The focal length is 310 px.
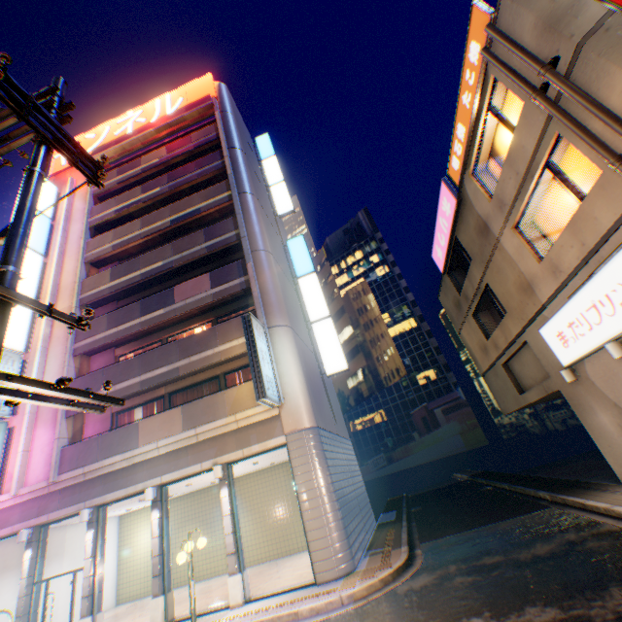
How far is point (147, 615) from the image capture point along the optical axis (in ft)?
40.9

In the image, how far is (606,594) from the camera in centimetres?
510

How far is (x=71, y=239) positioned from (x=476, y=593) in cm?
2625

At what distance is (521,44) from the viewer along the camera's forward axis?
7773 millimetres

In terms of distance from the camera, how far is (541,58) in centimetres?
738

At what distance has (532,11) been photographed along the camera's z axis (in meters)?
7.22

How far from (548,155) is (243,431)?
43.4ft

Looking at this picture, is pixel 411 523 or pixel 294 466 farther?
pixel 411 523

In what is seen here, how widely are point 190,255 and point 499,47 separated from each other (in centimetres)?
1488

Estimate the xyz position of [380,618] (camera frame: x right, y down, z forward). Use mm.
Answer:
(1491, 6599, 6672)

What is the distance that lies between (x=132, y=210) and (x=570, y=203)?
22992mm

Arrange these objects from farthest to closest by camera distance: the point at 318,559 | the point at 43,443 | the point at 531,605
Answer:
the point at 43,443
the point at 318,559
the point at 531,605

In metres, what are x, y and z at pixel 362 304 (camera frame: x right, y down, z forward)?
(6.77, -0.84, 41.25)

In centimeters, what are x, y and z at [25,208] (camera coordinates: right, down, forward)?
(-367, -132, 400)

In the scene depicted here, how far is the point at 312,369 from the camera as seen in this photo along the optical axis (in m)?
15.6

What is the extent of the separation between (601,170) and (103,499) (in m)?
19.1

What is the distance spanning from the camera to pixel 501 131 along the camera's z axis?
10.5 meters

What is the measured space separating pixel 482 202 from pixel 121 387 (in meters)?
17.3

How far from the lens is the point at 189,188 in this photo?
67.5ft

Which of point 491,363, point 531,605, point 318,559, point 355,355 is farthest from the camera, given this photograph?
point 355,355

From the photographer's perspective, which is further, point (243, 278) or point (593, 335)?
point (243, 278)

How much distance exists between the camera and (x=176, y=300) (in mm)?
15680

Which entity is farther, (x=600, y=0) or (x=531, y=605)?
(x=600, y=0)
